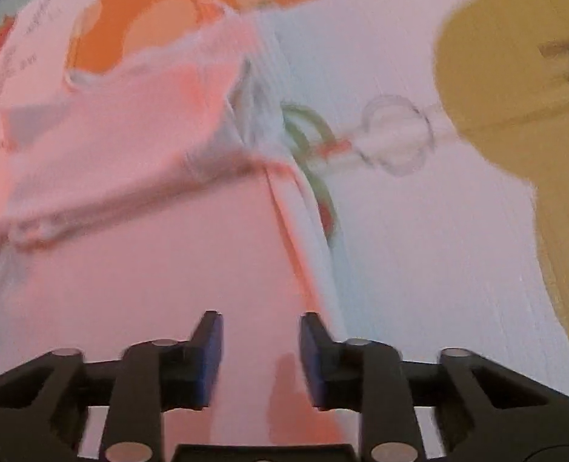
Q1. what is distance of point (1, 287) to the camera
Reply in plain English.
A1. 29.4 centimeters or so.

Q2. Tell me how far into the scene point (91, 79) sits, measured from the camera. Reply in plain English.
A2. 34.2 centimeters or so.

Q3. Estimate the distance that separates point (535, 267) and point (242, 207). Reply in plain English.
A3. 16.4 centimeters

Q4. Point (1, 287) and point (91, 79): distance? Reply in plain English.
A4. Looks like 18.6 centimeters.

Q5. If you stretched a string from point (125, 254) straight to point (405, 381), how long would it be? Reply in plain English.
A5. ~23.0 centimeters

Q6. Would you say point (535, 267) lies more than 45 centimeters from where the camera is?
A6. No

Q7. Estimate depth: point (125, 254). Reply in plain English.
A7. 27.3 centimeters or so.

